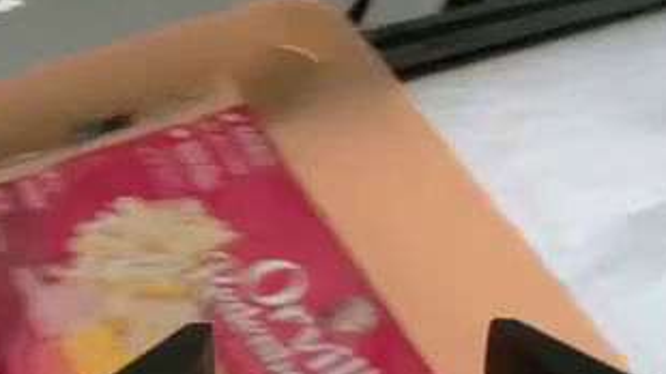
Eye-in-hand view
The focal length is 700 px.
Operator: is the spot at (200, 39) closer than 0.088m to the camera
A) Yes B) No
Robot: B
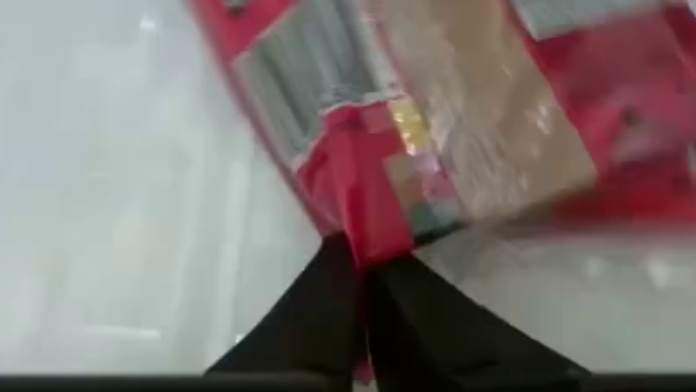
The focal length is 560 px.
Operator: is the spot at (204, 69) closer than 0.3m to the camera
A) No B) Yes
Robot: B
